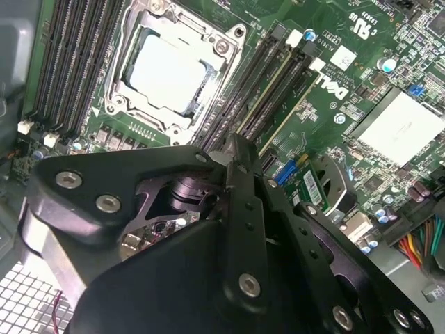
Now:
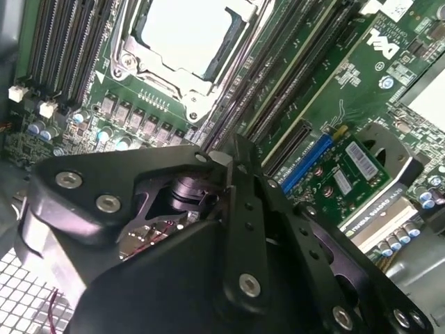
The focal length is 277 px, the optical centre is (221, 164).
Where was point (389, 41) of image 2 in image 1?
[340, 85]
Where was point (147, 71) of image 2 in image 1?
[135, 108]
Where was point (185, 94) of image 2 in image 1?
[168, 127]
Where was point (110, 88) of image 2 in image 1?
[105, 120]
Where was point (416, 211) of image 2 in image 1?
[371, 225]
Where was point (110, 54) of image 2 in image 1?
[104, 94]
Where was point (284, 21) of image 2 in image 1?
[250, 69]
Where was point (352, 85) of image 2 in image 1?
[311, 120]
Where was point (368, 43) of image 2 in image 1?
[322, 87]
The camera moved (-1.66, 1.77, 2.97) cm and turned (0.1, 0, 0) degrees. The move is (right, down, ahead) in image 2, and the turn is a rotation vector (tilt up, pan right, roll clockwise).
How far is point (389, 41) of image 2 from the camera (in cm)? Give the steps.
In image 1: (340, 85)
Lens distortion: small
Without the rotation = (340, 85) rotated by (-0.1, 0, 0) degrees = (340, 86)
Shift in x = 340 - 389 = -49 px
Pixels from centre = 340 - 221 = 119 px
Depth = (focal length × move right - pixels from centre × move ahead) / shift = (277 × (-1.66) - 119 × 2.97) / (-49) = (-459.82 - 353.43) / (-49) = -813.25 / (-49) = 16.6 cm
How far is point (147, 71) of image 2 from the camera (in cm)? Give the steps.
In image 1: (135, 108)
Lens distortion: small
Without the rotation = (135, 108) rotated by (-0.1, 0, 0) degrees = (135, 109)
Shift in y = 109 - 71 = 38 px
Pixels from centre = 109 - 164 = -55 px
Depth = (focal length × move down - pixels from centre × move ahead) / shift = (277 × 1.77 - (-55) × 2.97) / 38 = (490.29 - (-163.35)) / 38 = 653.64 / 38 = 17.2 cm
